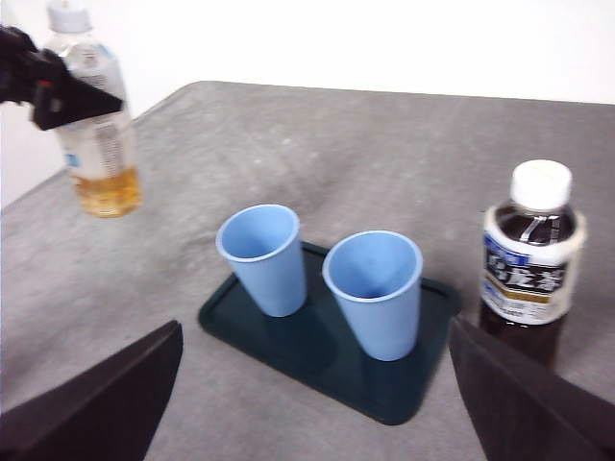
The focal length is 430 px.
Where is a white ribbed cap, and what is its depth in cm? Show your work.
Pixel: (541, 184)
Edges: (537, 209), (544, 160)
Size in the image = √((544 - 537)² + (209 - 160)²) = 49 px
Actual size ≈ 3.2 cm
Depth = focal length · actual size / size in the image = 430 · 3.2 / 49 = 28.1 cm
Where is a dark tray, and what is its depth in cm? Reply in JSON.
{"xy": [310, 345], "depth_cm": 44.5}
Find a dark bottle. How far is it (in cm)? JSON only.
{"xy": [534, 234], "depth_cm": 26.8}
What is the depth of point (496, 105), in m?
0.708
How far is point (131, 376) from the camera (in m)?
0.094
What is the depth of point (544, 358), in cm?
34.6
